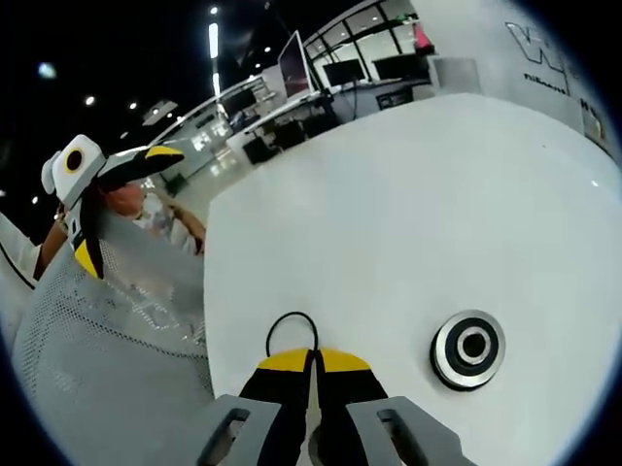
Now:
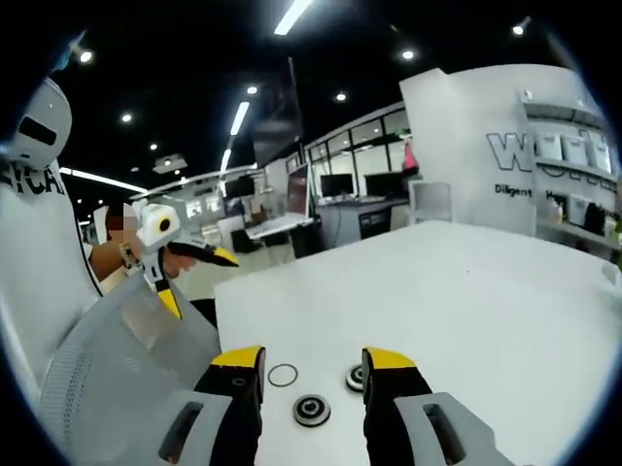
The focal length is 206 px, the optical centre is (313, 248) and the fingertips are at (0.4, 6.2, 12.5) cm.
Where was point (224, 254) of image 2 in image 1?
[161, 151]
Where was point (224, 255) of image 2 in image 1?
[162, 152]
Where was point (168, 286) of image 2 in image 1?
[88, 238]
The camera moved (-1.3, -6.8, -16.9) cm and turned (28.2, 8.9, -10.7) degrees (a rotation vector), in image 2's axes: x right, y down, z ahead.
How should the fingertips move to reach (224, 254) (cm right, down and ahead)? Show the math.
Same point in image 1: (161, 151)
Lens distortion: too large to triangulate
Estimated depth ~ 33.2 cm
Right of the camera ~ -15.5 cm
Down from the camera ~ 1.1 cm
Offset = (right, down, depth) - fingertips = (-15.5, 1.1, 33.2) - (0.4, 6.2, 12.5) = (-15.9, -5.1, 20.7) cm
Is that point where the fingertips would close? no
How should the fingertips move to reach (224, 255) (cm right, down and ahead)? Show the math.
Same point in image 1: (162, 152)
Lens distortion: too large to triangulate
Estimated depth ~ 33.1 cm
Right of the camera ~ -15.2 cm
Down from the camera ~ 1.2 cm
Offset = (right, down, depth) - fingertips = (-15.2, 1.2, 33.1) - (0.4, 6.2, 12.5) = (-15.6, -5.0, 20.6) cm
Is that point where the fingertips would close? no
